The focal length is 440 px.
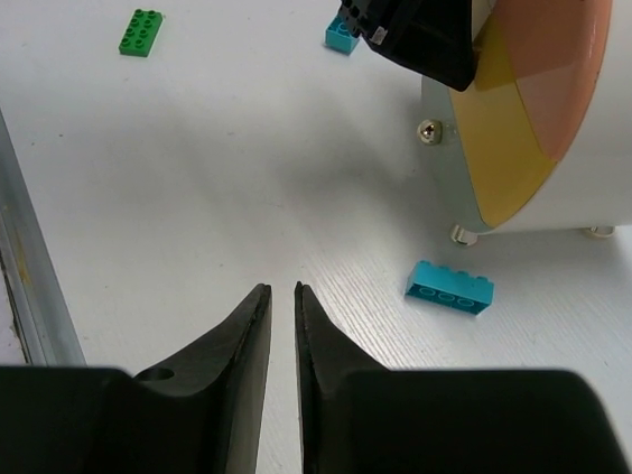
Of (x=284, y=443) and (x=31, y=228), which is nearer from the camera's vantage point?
(x=284, y=443)

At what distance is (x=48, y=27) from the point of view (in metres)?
0.51

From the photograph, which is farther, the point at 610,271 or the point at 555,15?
the point at 610,271

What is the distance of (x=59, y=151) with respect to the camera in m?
0.44

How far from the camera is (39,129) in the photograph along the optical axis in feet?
1.47

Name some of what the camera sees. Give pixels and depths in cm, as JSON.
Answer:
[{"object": "metal rail", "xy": [30, 231], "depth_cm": 39.9}]

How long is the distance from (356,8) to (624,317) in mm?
336

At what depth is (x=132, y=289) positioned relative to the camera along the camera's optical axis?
1.236 ft

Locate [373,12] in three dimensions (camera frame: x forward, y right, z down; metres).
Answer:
(0.245, 0.032, -0.124)

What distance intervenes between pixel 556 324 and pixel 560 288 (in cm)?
3.4

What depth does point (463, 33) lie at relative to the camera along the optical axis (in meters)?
0.28

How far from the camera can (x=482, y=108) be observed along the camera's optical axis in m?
0.30

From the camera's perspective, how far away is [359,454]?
0.111ft

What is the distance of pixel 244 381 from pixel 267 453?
27.5 cm

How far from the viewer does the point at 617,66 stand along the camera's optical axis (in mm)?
201

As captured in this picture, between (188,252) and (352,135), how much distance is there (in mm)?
202

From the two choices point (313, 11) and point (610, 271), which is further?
point (313, 11)

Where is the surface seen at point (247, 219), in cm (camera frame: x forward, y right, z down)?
(41.0, -6.5, -1.7)
